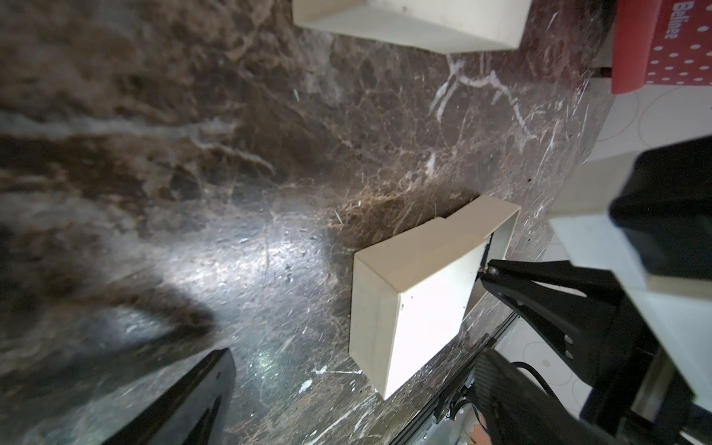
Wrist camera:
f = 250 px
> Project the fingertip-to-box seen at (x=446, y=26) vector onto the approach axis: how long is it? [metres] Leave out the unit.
0.024
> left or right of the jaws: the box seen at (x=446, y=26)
right
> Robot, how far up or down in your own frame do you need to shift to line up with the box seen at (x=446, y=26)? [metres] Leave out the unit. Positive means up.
+0.103
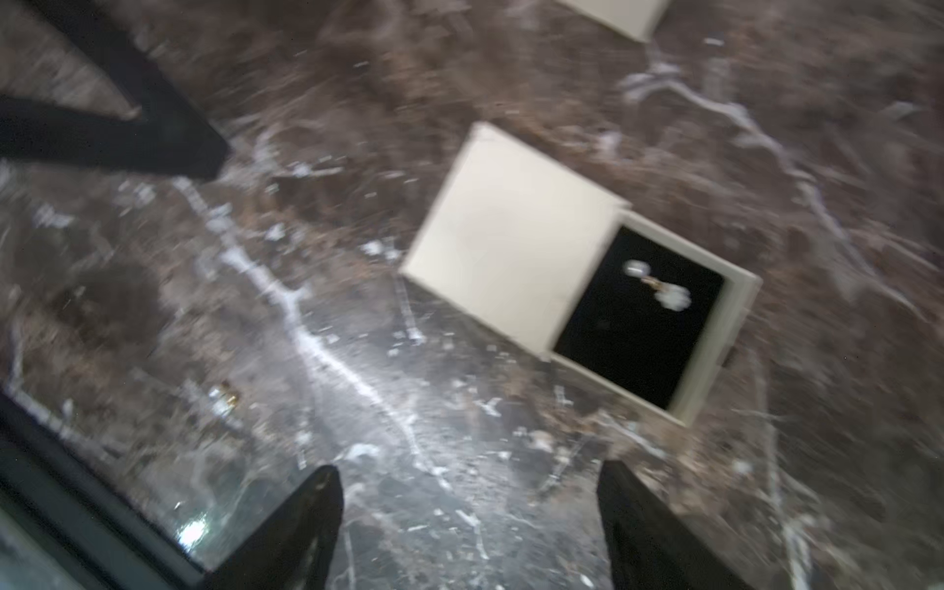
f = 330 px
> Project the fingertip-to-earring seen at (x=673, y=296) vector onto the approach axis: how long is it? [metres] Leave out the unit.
0.087
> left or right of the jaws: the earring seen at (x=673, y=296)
right
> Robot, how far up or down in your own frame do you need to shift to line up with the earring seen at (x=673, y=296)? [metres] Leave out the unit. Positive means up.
+0.012
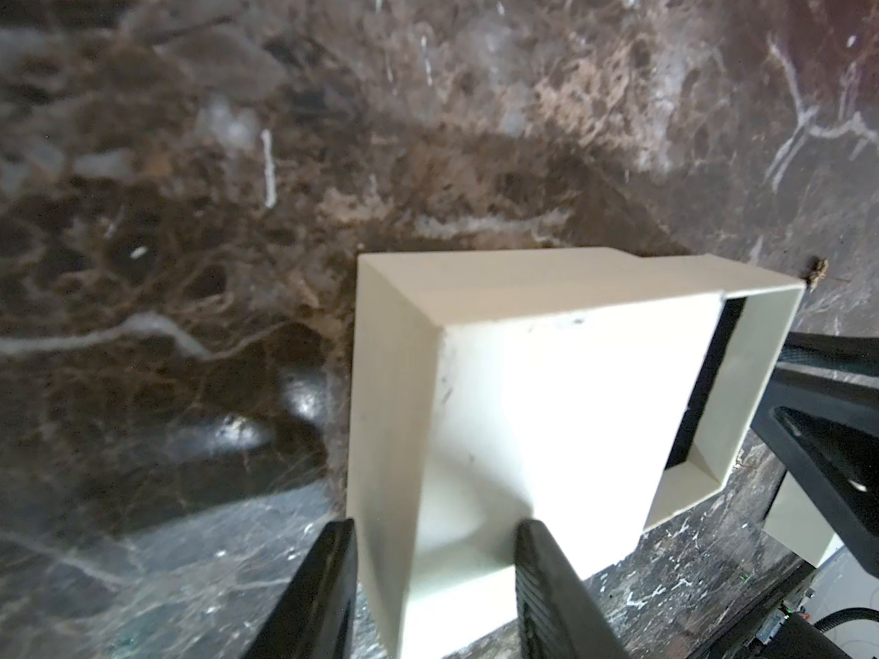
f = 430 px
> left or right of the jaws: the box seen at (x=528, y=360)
right
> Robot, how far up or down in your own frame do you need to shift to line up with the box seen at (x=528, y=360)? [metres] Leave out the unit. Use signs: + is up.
+0.047
